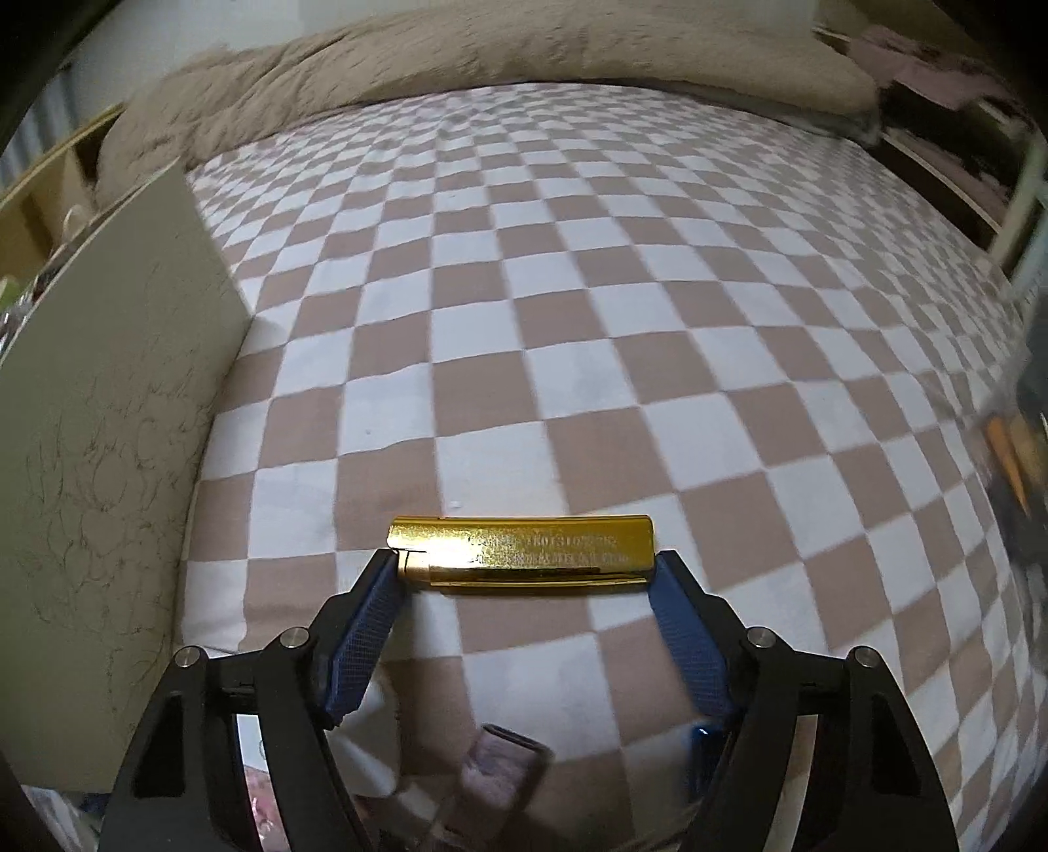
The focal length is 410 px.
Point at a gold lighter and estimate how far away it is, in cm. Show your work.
Location: (520, 550)
Endpoints: (521, 518), (521, 593)
Span in pixels = 593 − 518 = 75 px
Actual span ≈ 2.3 cm
Distance from the camera = focal length × actual span / span in pixels = 410 × 2.3 / 75 = 12.6 cm
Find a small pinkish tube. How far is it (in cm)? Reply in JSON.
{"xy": [500, 753], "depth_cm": 9.7}
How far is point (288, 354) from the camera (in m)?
0.20
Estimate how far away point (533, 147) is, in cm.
35.2
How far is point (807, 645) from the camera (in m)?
0.12
